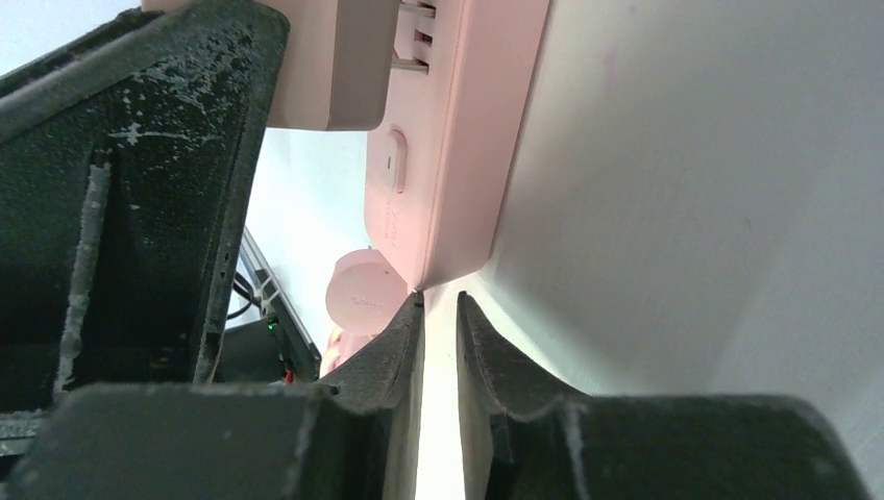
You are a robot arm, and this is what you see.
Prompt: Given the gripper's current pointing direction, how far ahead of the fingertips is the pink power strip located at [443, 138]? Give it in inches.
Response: Around 0.5 inches.

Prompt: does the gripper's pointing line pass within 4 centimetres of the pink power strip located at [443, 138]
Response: No.

